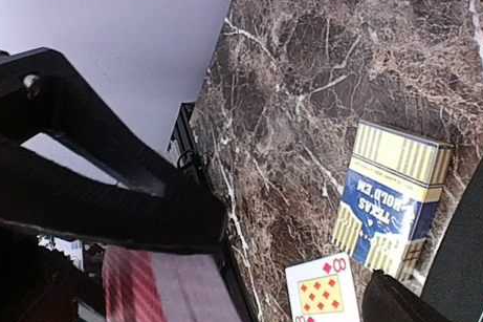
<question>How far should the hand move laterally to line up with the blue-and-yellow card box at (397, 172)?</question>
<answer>Right by 0.105m</answer>
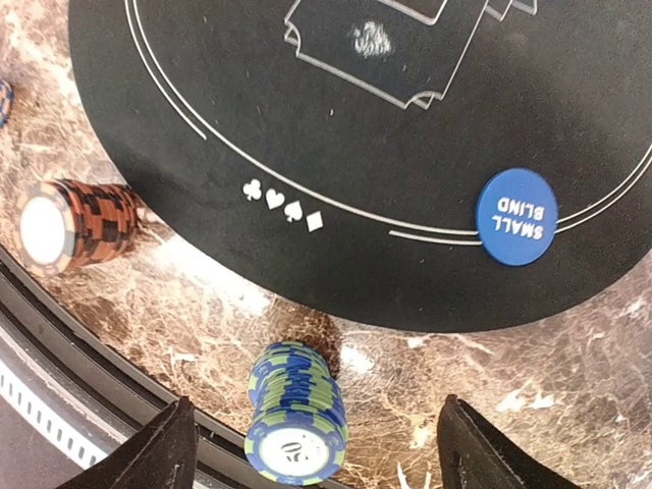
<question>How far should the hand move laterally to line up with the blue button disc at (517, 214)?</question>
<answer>Right by 0.098m</answer>
